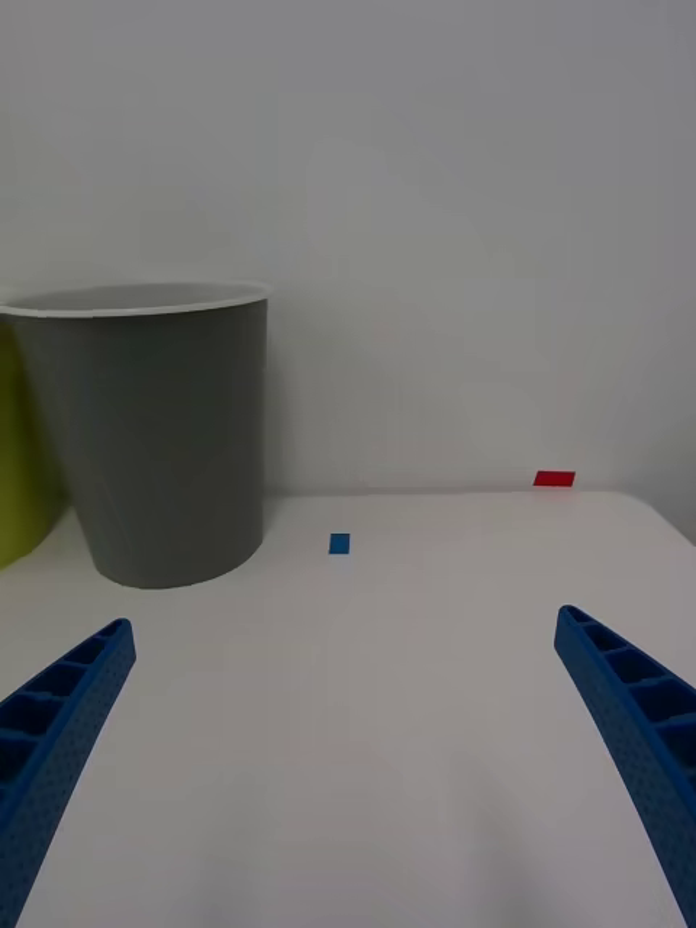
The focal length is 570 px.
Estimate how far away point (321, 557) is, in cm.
51.7
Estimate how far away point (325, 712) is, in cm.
35.2
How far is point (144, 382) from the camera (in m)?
0.39
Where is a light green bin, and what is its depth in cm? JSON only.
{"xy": [23, 450], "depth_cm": 50.8}
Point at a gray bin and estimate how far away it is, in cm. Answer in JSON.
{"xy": [152, 427], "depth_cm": 41.1}
